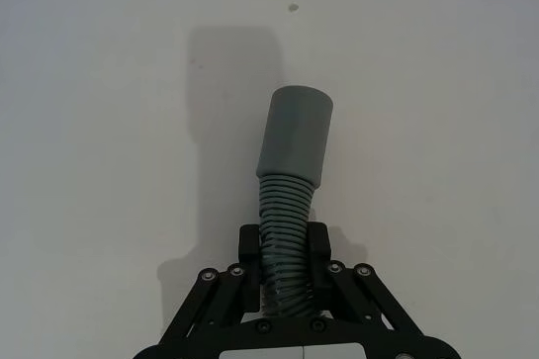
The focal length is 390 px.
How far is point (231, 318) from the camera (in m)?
0.143
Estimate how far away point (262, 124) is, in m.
0.199
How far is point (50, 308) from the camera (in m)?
0.173
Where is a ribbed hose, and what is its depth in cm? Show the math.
Pixel: (285, 195)
Opposite edges: (261, 245), (306, 245)
Apparent size = 306 - 261 = 45 px
Physical size: about 1.9 cm
Distance from the camera = focal length * physical size / apparent size = 390 * 1.9 / 45 = 16.5 cm
